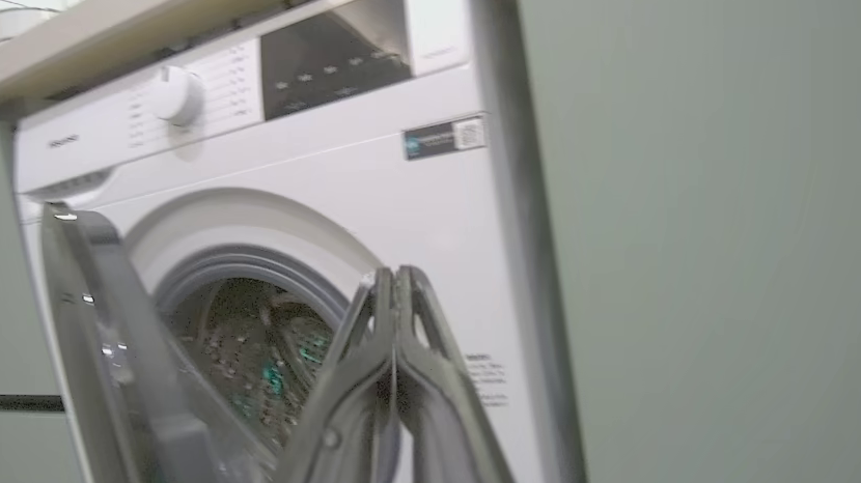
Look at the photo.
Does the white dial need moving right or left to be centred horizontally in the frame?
Right.
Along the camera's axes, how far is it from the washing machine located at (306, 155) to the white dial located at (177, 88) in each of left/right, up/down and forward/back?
Left: 13.7 cm, up: 7.5 cm and forward: 3.8 cm.
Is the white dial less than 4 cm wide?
No.
